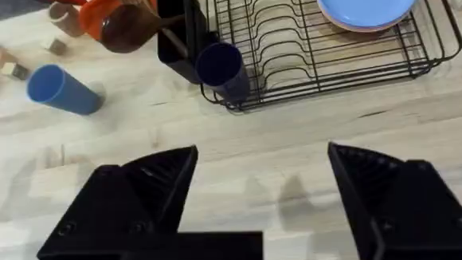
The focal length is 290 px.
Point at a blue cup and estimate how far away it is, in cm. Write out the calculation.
Location: (64, 89)
Opposite edges: (55, 107), (74, 77)
Size in pixels = sqrt((74 - 55)^2 + (107 - 77)^2) = 36 px
Physical size ≈ 6.3 cm
Depth = focal length * physical size / size in pixels = 290 * 6.3 / 36 = 50.8 cm
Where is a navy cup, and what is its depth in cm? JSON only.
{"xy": [223, 70], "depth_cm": 50.8}
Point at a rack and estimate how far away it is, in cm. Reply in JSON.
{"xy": [319, 56], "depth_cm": 55.4}
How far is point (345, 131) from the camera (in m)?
0.510
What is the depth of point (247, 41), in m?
0.591
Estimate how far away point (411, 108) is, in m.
0.501
